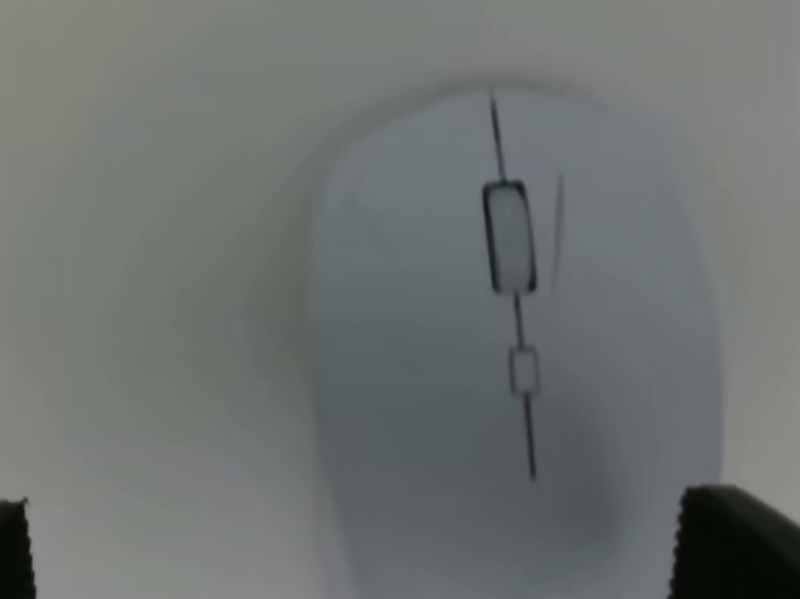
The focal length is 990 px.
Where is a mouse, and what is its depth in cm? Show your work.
Location: (517, 437)
Opposite edges: (313, 376), (720, 376)
Apparent span = 720 - 313 = 407 px
Physical span ≈ 6.6 cm
Distance = focal length * physical span / apparent span = 990 * 6.6 / 407 = 16.1 cm
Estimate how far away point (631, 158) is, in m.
0.158
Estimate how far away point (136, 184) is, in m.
0.161
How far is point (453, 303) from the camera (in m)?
0.157
